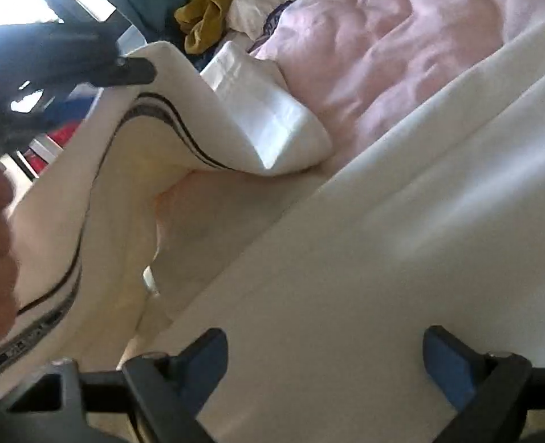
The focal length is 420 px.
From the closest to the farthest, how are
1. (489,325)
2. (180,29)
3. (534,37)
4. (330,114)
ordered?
(489,325)
(534,37)
(330,114)
(180,29)

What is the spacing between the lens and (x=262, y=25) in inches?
37.05

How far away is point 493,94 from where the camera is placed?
198 mm

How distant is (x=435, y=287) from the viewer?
6.35 inches

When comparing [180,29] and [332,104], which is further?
[180,29]

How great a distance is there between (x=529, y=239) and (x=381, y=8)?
1.034 feet

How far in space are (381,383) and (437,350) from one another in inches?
2.10

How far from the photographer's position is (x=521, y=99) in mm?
186

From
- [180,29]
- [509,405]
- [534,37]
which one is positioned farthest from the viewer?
[180,29]

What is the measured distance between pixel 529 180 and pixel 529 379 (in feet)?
0.354

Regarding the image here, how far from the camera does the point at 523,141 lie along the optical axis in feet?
0.570

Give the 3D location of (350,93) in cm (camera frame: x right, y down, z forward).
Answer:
(6.1, -10.3, 32.5)

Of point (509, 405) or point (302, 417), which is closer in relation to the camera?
point (509, 405)

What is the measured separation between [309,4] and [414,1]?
15.4 centimetres

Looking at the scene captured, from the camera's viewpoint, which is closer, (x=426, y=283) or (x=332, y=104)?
(x=426, y=283)

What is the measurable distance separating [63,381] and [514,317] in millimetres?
144

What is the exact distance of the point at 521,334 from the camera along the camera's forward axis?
12.8 cm

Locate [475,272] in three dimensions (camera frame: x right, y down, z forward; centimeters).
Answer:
(7.9, 2.0, 15.2)

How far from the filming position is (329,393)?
6.52 inches

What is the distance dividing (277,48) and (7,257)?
1.196 ft

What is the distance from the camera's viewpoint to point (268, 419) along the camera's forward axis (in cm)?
17.5

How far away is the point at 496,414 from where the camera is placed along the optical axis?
0.061 metres

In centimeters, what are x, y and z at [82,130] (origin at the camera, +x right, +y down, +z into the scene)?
(-10.6, -5.0, 21.5)
